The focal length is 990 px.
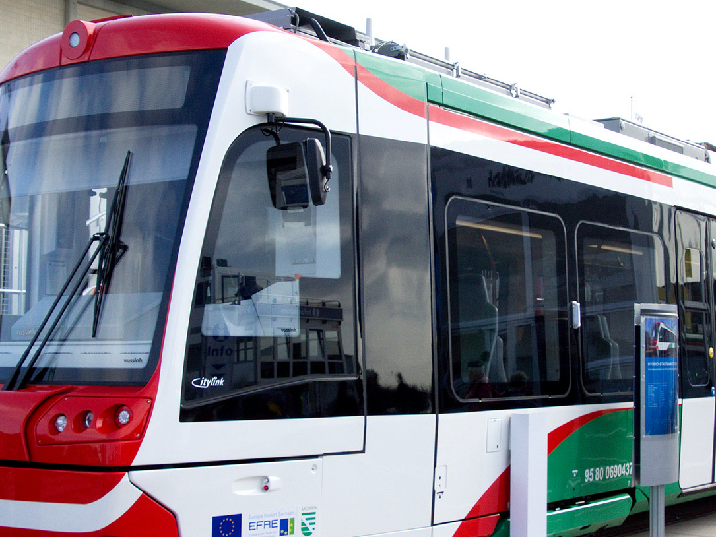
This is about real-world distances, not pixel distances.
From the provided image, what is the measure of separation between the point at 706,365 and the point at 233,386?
16.5 feet

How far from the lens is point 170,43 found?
212 inches

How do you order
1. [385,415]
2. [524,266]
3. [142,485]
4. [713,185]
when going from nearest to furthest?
[142,485]
[385,415]
[524,266]
[713,185]

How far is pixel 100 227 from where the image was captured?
5.22 metres

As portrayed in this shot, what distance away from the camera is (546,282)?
6924 mm

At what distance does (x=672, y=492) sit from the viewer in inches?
312

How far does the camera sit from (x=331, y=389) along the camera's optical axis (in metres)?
5.35

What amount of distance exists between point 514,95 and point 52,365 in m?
4.02

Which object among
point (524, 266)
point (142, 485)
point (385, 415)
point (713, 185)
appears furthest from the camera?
point (713, 185)

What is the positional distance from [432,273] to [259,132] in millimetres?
1431

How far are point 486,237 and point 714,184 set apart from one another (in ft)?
12.2

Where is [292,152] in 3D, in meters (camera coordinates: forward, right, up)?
(5.14, -0.33, 0.60)

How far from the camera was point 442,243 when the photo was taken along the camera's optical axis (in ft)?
20.2

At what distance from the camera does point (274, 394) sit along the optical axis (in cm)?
513

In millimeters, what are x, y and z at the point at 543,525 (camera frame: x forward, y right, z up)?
(6466, 1234, -1715)

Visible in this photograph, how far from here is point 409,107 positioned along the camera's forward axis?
606 centimetres

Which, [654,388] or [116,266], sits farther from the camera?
[654,388]

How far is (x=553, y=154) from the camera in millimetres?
7190

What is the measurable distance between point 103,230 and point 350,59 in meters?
1.73

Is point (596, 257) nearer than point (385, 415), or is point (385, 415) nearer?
point (385, 415)

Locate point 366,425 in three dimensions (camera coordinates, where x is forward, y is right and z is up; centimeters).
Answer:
(545, 5, -87)

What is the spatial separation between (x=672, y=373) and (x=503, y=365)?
1.53 metres

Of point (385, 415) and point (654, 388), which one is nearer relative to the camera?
point (385, 415)
